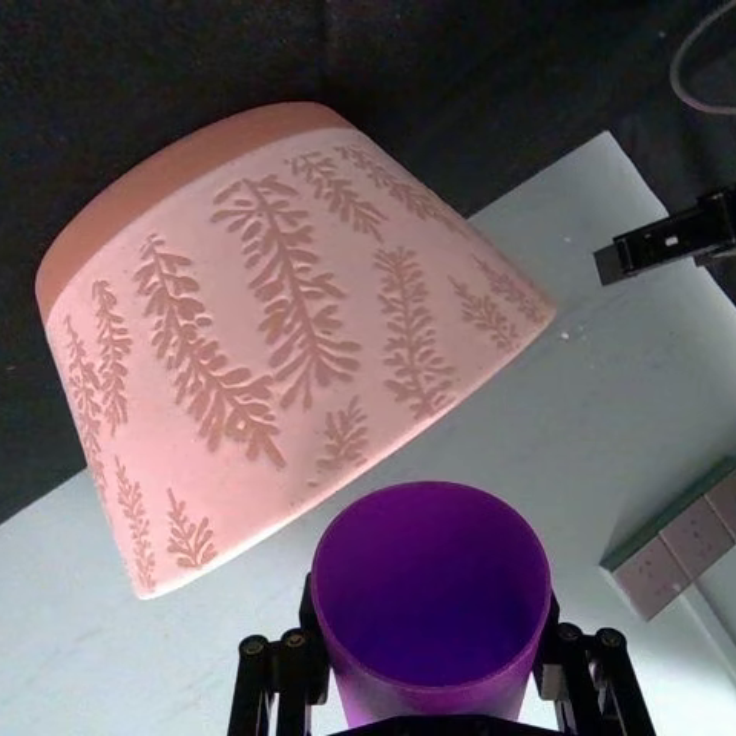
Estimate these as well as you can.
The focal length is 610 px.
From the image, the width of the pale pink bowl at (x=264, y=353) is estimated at 9.8 cm.
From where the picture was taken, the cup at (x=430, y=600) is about 16.6 cm away.
